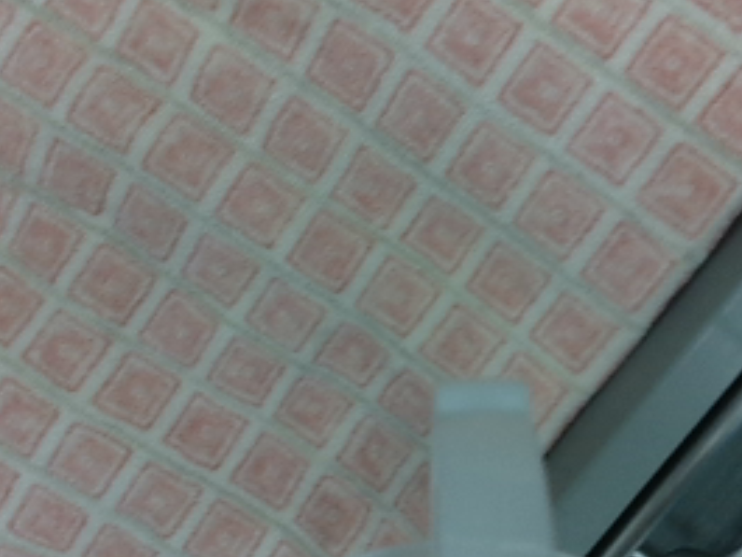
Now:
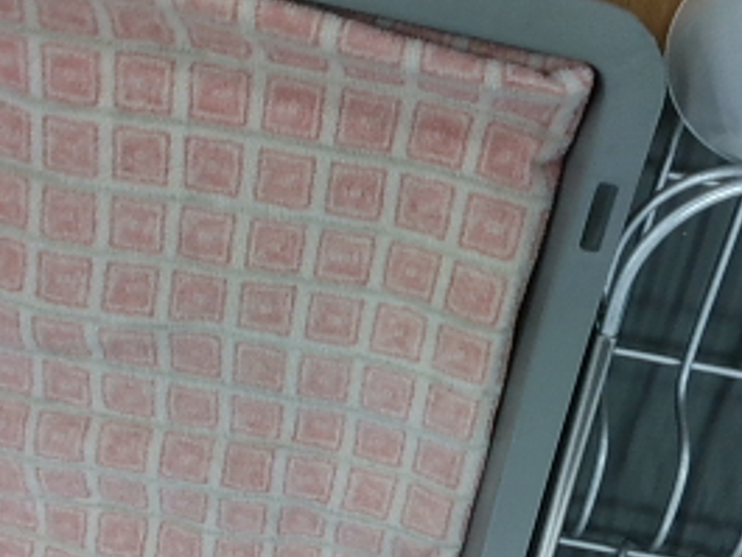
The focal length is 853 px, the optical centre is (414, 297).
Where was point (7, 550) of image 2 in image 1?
out of view
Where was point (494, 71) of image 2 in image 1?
out of view
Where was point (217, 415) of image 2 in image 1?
[324, 165]
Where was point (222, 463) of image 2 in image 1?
[300, 231]
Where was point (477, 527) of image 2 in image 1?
[592, 428]
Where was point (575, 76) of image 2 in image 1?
out of view
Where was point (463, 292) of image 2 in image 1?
[726, 110]
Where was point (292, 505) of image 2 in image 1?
[359, 323]
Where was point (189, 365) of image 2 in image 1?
[325, 80]
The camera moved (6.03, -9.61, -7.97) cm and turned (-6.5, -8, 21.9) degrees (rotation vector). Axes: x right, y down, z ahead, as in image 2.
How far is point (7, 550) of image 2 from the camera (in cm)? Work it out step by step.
Match in image 1: out of view, so can't triangulate
Depth ≈ 33.5 cm
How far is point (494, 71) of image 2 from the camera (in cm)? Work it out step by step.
Match in image 1: out of view, so can't triangulate
Depth ≈ 23.2 cm
